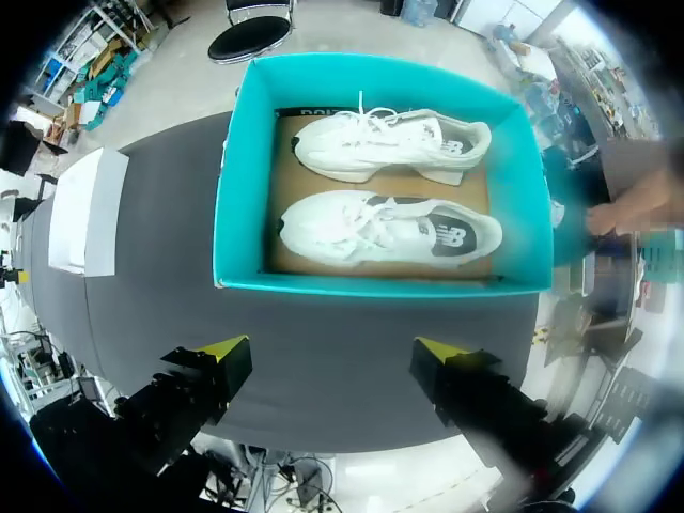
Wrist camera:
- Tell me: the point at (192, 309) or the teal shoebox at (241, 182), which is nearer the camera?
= teal shoebox at (241, 182)
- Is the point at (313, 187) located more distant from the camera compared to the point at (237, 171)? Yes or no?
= yes
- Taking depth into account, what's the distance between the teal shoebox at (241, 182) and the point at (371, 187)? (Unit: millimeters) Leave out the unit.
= 198
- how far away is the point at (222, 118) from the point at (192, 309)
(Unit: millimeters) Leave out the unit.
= 374
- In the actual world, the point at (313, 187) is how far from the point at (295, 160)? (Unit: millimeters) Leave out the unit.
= 56
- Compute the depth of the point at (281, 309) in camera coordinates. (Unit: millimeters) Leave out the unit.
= 348
